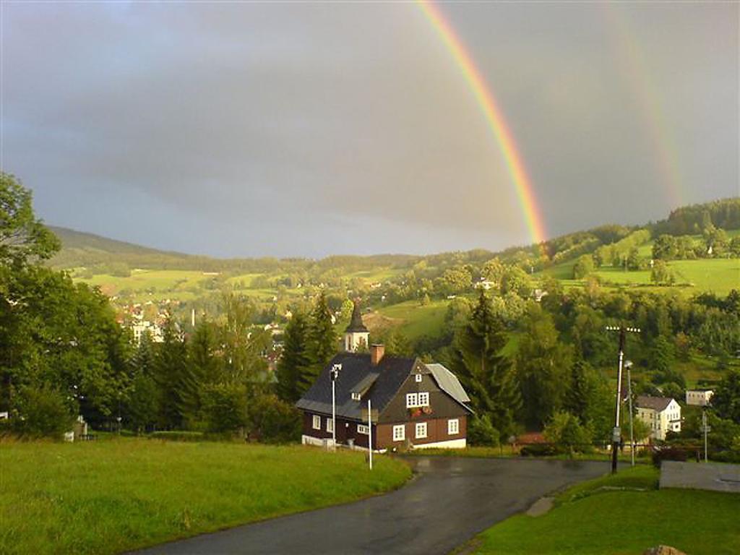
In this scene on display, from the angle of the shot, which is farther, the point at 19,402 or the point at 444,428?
the point at 444,428

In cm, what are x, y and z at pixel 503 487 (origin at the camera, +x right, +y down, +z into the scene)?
(573, 902, 2956)

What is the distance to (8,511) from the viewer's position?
18.1m

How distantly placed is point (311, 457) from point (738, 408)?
145ft

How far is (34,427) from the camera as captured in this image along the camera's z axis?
36.3 meters

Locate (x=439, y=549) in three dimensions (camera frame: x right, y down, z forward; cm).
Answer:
(187, 739, 1869)

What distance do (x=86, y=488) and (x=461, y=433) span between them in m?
36.8

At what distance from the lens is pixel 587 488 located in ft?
86.8

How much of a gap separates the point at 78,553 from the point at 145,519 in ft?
9.37

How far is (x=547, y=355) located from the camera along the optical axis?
77.2 metres

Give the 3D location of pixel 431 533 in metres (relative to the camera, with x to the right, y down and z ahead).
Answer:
(1.83, 7.67, 20.61)

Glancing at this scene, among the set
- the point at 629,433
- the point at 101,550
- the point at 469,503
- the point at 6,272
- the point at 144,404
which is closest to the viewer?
the point at 101,550

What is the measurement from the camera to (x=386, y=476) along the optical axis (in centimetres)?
3005

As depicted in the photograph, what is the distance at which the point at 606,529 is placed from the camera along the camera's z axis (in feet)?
57.8

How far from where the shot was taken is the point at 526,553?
1598 centimetres

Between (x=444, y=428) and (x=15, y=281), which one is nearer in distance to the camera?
(x=15, y=281)

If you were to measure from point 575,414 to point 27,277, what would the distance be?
44.3 m

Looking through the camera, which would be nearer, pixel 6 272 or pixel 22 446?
pixel 22 446

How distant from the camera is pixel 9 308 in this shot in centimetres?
3931

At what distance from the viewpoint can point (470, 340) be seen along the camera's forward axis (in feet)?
200

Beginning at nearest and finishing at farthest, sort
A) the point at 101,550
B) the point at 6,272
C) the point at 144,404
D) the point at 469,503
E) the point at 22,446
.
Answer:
the point at 101,550, the point at 469,503, the point at 22,446, the point at 6,272, the point at 144,404

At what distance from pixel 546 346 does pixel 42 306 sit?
55853mm

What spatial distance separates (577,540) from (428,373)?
36300mm
